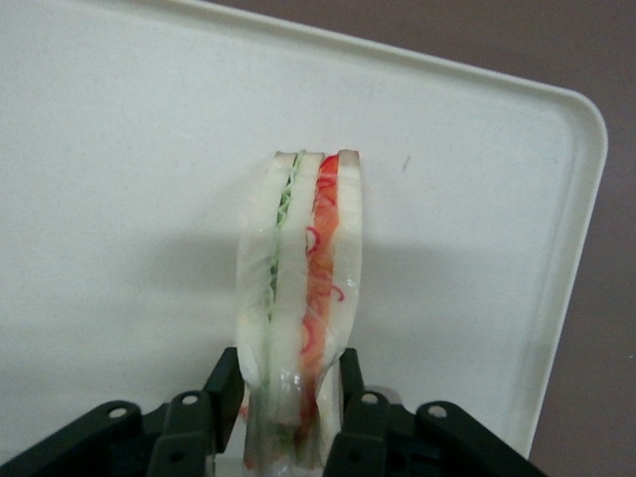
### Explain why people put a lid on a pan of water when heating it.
A lid traps heat and steam, so the water boils sooner.

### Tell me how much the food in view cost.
Can't tell from the photo.

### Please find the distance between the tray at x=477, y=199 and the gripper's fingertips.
About 0.145 m.

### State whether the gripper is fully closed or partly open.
Partly open, around an item.

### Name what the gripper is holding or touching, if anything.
A wrapped sandwich.

